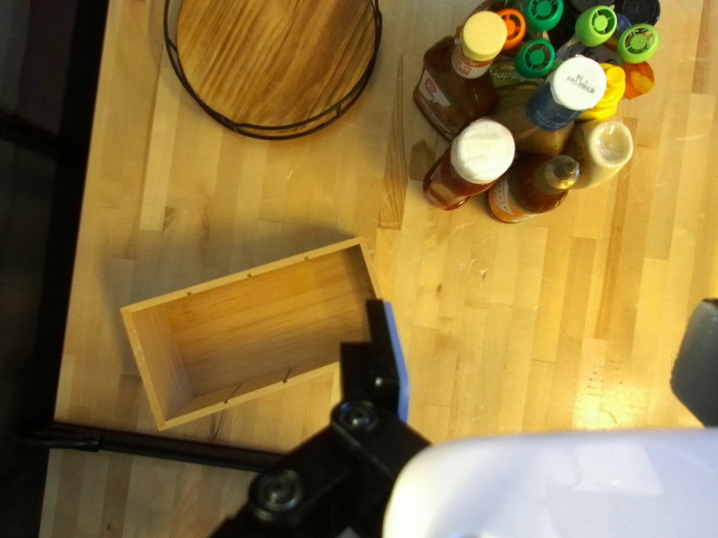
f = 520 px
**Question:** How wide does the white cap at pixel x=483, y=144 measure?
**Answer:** ~5.8cm

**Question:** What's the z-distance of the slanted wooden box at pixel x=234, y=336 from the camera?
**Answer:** ~61.4cm

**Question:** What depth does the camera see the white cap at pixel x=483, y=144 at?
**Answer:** ~46.5cm

